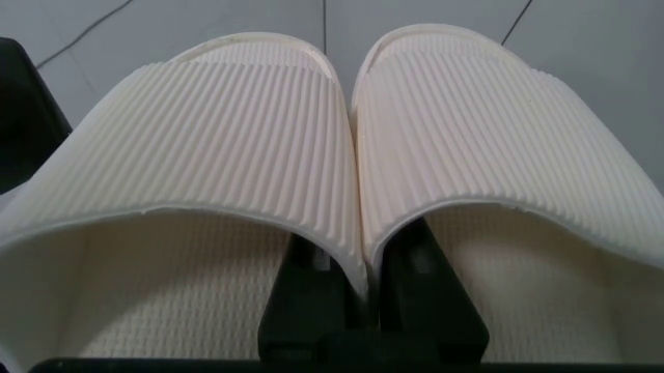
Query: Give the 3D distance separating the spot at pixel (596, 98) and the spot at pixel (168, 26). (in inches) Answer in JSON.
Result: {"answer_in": 38.2}
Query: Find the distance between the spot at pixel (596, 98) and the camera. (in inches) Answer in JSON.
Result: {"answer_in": 14.8}
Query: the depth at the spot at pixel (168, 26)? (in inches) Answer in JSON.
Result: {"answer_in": 36.0}
